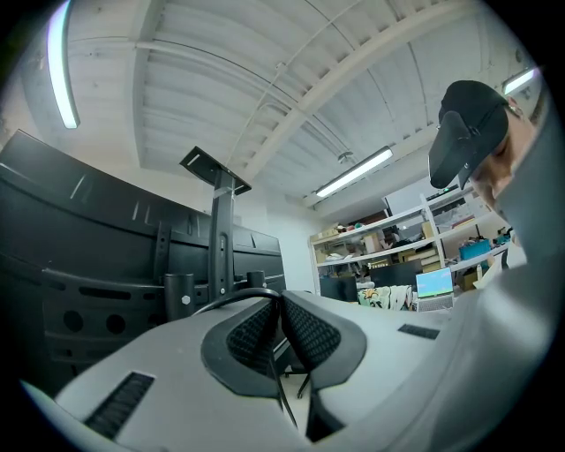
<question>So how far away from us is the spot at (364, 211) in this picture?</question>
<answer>About 3.29 m.</answer>
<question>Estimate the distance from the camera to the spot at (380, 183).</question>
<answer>It's 2.31 m away.</answer>
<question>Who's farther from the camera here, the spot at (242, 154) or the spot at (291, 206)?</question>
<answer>The spot at (291, 206) is the farther one.</answer>
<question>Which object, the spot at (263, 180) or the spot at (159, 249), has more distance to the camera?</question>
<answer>That would be the spot at (263, 180).</answer>
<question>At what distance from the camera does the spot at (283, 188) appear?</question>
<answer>2.66 m from the camera.</answer>
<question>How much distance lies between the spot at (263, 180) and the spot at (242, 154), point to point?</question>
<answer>About 0.66 m.</answer>
